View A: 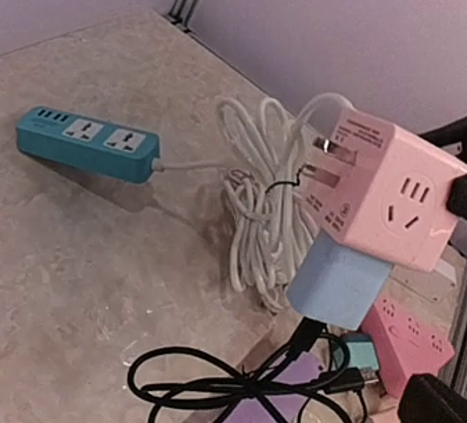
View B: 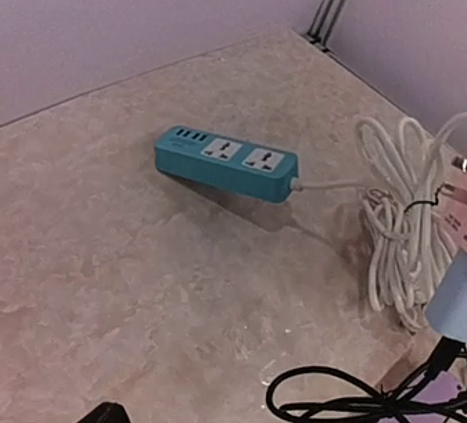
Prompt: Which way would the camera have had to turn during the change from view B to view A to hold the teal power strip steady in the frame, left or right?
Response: left

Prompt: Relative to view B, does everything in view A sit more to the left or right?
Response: left

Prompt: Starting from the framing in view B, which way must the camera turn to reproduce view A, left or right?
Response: right

